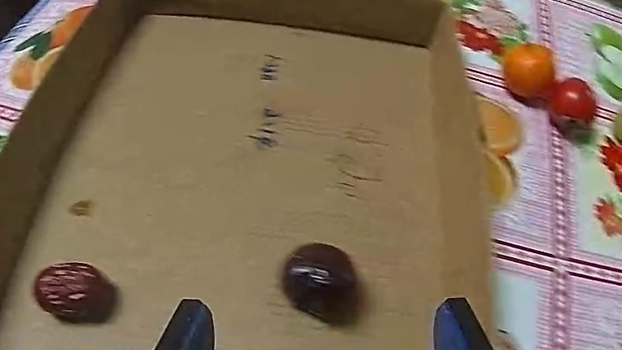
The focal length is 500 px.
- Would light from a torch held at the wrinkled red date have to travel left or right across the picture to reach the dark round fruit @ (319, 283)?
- right
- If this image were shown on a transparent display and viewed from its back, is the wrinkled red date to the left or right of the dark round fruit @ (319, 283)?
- right
